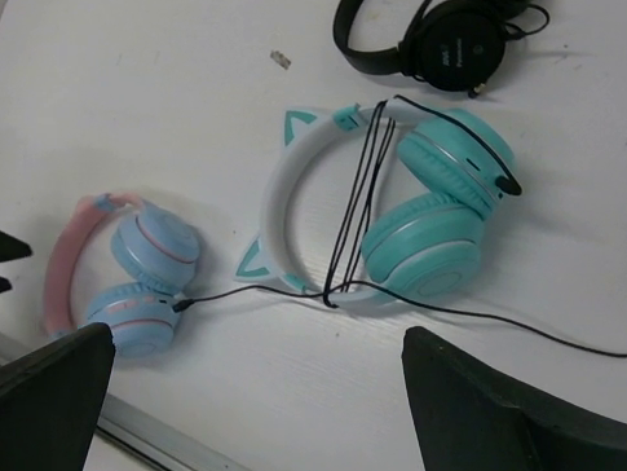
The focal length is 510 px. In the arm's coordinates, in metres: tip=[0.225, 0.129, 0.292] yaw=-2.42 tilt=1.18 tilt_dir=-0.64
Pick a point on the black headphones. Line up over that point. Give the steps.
Black headphones: at (451, 47)
Spot straight below the gripper: (437, 378)
Offset right in the picture ~ 0.040 m
Offset up in the picture ~ 0.248 m
Picture right, in the arm's axes = (cos(yaw), sin(yaw)) = (cos(-2.42), sin(-2.42)) = (-0.751, -0.661)
Picture up, in the arm's axes = (-sin(yaw), cos(yaw)) = (0.661, -0.751)
Move = offset right * picture right + offset up * picture up = 0.040 * (-0.751, -0.661) + 0.248 * (0.661, -0.751) = (0.134, -0.213) m
Target = tip + move = (0.225, 0.129) + (0.134, -0.213) = (0.359, -0.084) m
Distance to move = sqrt(0.134**2 + (-0.213)**2) = 0.252 m
Lined up already (within 0.02 m)? 0.252 >= 0.02, so no
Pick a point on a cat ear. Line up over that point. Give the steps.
Cat ear: at (299, 118)
Spot straight below the gripper: (437, 378)
Offset right in the picture ~ -0.099 m
Offset up in the picture ~ 0.235 m
Picture right, in the arm's axes = (cos(yaw), sin(yaw)) = (cos(-2.42), sin(-2.42)) = (-0.751, -0.661)
Picture up, in the arm's axes = (-sin(yaw), cos(yaw)) = (0.661, -0.751)
Move = offset right * picture right + offset up * picture up = -0.099 * (-0.751, -0.661) + 0.235 * (0.661, -0.751) = (0.230, -0.111) m
Target = tip + move = (0.225, 0.129) + (0.230, -0.111) = (0.455, 0.018) m
Distance to move = sqrt(0.230**2 + (-0.111)**2) = 0.255 m
Lined up already (within 0.02 m)? 0.255 >= 0.02, so no
